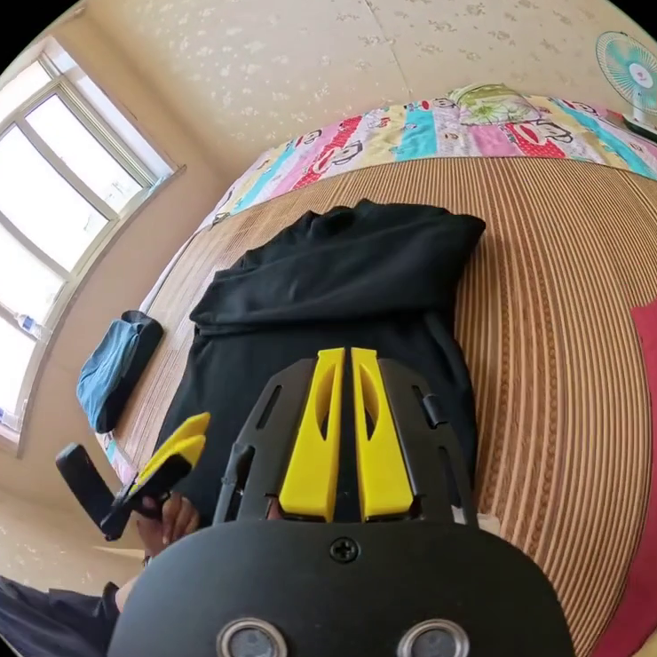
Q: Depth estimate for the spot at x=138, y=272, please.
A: 131.6 cm
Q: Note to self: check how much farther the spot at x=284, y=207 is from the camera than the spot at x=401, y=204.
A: 31.9 cm
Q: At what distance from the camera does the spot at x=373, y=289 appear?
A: 31.5 cm
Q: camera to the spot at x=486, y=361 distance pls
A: 24.7 cm
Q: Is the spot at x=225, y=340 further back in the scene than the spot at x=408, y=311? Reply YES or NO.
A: YES
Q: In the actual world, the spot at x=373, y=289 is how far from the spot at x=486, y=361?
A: 16.4 cm
